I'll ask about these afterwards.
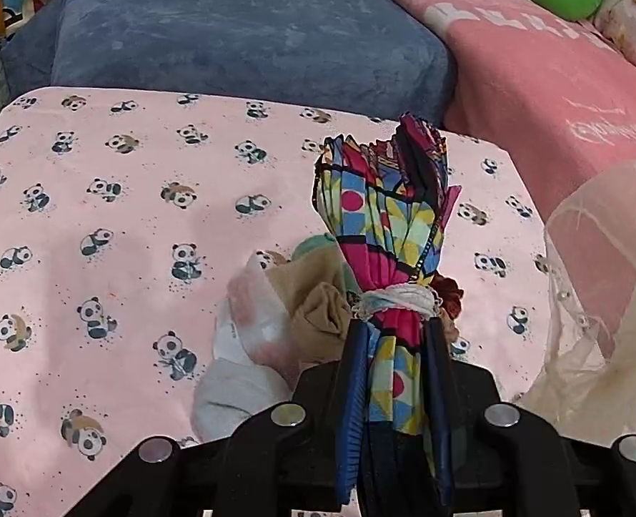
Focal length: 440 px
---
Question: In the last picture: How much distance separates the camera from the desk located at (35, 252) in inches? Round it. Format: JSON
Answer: {"result_in": 13}

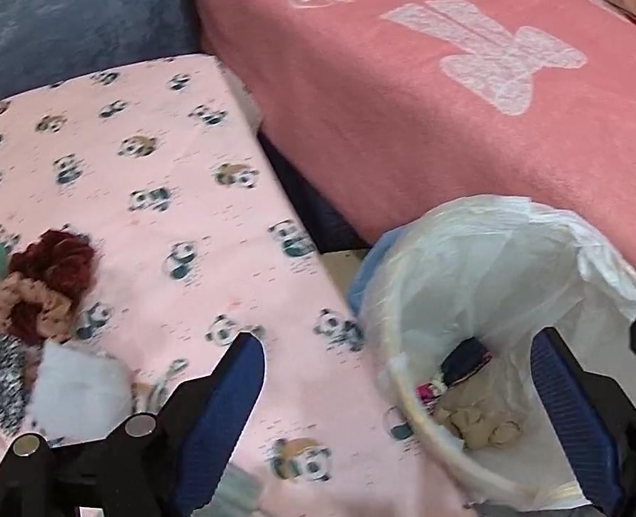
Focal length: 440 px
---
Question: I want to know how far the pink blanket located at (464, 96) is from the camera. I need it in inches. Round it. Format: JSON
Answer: {"result_in": 16}

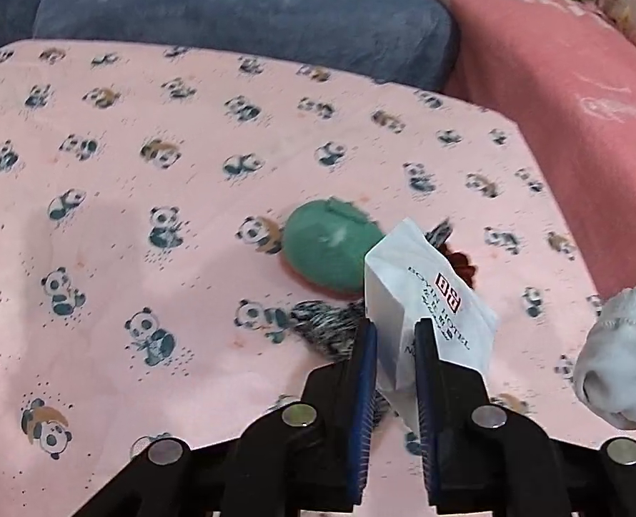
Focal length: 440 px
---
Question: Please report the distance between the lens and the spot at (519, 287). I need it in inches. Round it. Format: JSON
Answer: {"result_in": 14}

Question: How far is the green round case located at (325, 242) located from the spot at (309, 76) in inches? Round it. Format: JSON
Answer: {"result_in": 10}

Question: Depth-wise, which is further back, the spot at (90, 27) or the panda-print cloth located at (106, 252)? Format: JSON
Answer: {"result": "spot at (90, 27)"}

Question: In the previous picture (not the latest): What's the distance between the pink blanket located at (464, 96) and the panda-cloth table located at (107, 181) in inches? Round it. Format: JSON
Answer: {"result_in": 14}

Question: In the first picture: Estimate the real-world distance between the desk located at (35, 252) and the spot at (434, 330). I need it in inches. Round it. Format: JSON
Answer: {"result_in": 14}

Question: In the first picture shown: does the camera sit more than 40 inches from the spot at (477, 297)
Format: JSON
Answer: {"result": false}

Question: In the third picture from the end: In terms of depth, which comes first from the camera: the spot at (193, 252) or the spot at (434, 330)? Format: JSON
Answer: {"result": "spot at (434, 330)"}

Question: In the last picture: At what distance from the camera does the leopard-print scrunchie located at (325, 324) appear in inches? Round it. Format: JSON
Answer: {"result_in": 11}

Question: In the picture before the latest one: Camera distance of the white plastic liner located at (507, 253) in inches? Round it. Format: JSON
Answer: {"result_in": 15}

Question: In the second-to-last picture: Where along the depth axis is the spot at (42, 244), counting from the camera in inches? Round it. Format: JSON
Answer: {"result_in": 11}

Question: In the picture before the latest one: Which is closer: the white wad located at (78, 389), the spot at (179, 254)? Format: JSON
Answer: {"result": "white wad located at (78, 389)"}

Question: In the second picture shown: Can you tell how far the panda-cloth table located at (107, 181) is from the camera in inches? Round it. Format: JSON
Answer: {"result_in": 14}

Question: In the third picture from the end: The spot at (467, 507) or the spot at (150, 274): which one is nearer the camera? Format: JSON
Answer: {"result": "spot at (467, 507)"}

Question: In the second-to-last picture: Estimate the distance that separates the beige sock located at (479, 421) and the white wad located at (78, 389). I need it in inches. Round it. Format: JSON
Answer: {"result_in": 16}

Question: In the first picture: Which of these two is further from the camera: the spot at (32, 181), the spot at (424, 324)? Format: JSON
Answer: {"result": "spot at (32, 181)"}

